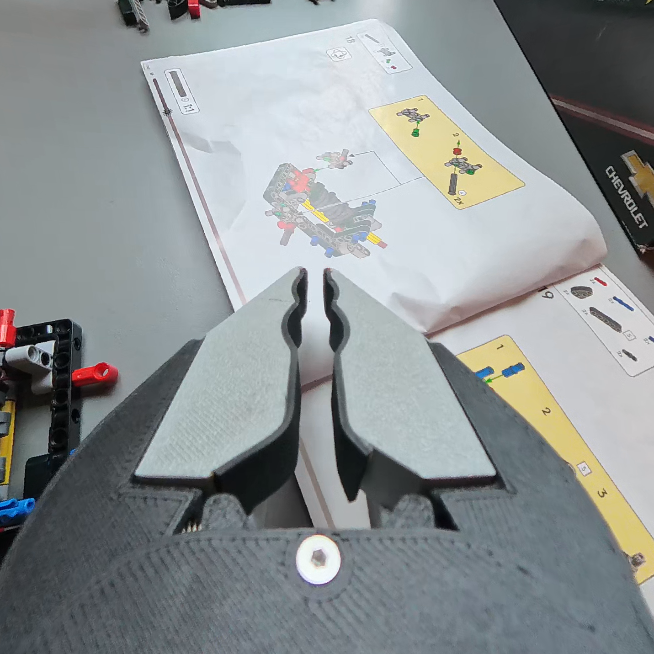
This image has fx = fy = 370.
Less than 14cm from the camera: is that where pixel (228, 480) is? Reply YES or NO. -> YES
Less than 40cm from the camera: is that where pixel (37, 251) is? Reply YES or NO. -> YES
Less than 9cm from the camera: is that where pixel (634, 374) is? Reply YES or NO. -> NO
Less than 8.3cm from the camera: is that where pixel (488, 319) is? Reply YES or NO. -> NO
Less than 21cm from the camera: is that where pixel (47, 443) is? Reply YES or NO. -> YES
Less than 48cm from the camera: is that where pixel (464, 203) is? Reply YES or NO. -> YES
